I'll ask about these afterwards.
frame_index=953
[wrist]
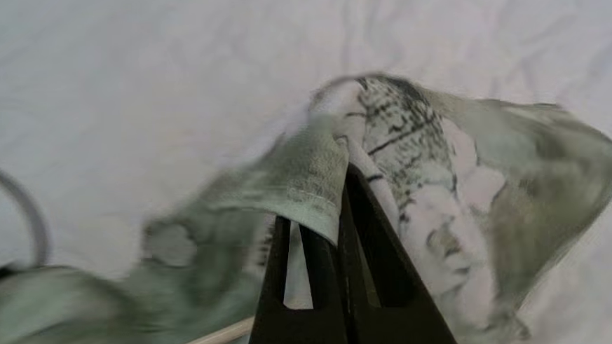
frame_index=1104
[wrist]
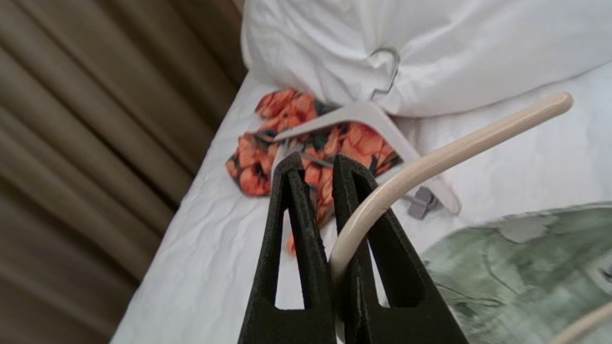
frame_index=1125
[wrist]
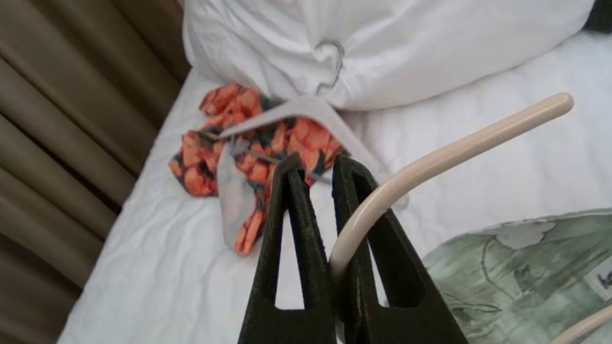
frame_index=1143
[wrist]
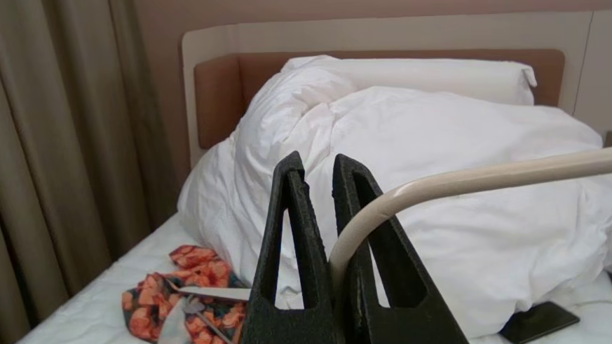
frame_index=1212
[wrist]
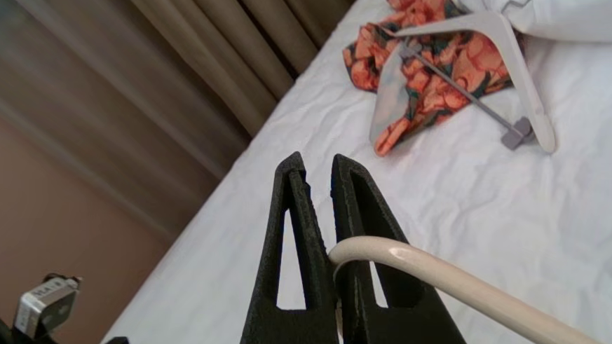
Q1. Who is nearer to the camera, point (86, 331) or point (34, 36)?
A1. point (34, 36)

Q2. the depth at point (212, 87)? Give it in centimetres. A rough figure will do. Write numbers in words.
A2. one hundred sixty-three centimetres

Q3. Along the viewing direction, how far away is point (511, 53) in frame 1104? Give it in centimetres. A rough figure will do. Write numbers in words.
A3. sixty-nine centimetres

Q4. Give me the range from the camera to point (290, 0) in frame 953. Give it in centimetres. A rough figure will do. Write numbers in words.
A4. sixty-five centimetres

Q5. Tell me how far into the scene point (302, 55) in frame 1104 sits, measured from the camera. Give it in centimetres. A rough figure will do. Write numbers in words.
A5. ninety-five centimetres

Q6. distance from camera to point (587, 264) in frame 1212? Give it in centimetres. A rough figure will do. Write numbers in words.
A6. fifty-four centimetres

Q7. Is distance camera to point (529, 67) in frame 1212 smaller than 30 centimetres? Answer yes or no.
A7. no

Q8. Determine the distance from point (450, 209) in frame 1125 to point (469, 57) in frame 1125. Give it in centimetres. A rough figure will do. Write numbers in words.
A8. twenty-five centimetres

